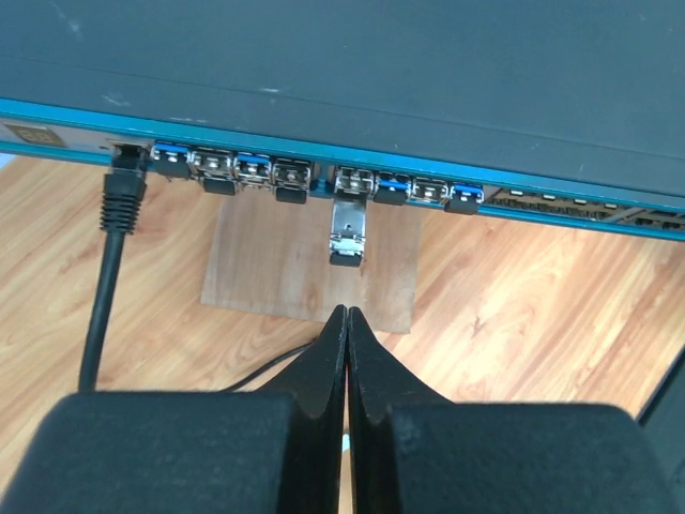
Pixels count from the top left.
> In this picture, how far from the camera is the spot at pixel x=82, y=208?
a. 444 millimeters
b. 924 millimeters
a.
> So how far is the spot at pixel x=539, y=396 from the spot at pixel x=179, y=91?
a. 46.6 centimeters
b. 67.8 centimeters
a.
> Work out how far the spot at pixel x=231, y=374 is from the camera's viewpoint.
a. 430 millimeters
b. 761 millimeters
a.
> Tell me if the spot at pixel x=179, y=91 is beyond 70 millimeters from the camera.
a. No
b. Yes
b.
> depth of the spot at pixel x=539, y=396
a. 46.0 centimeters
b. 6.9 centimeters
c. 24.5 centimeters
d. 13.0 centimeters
a.
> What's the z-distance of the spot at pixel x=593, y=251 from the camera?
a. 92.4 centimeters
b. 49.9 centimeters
b.
